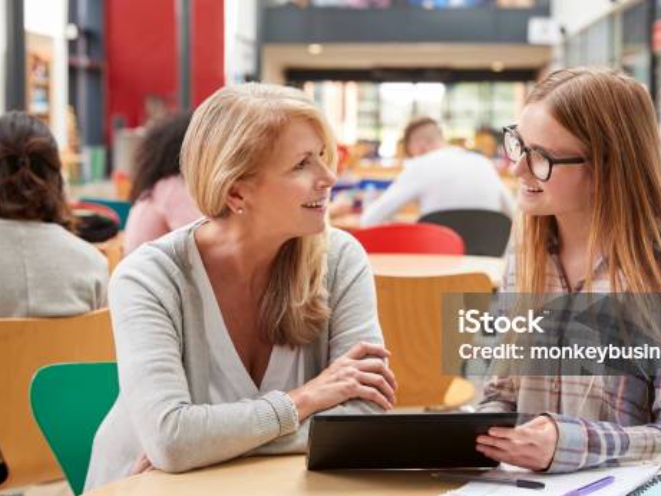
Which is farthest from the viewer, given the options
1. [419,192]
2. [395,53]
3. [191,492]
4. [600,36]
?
[395,53]

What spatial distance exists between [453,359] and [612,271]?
302mm

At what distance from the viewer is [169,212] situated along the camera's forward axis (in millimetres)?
4360

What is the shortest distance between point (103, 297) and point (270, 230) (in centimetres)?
127

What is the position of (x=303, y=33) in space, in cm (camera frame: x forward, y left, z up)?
(2376, 53, 419)

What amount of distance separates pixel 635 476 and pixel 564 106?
22.7 inches

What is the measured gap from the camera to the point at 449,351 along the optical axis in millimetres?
1709

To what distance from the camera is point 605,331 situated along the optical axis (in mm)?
1776

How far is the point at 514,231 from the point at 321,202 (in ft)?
1.10

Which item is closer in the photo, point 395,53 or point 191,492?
point 191,492

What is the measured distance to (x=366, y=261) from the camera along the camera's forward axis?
2.28 metres

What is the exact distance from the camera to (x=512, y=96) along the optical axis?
1150 inches

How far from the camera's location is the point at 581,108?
72.5 inches

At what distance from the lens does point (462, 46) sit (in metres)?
24.2

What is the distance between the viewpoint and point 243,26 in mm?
19394

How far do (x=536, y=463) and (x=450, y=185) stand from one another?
183 inches

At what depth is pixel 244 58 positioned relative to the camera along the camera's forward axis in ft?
65.7

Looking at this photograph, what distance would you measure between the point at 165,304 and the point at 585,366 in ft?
2.27

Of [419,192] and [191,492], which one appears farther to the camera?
[419,192]

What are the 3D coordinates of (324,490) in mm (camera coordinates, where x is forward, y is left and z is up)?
(1694, 8, -338)

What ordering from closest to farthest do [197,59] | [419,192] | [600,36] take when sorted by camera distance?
1. [419,192]
2. [197,59]
3. [600,36]

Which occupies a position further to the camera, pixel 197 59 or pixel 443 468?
pixel 197 59

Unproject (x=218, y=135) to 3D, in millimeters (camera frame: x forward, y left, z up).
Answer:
(2059, 189, 190)
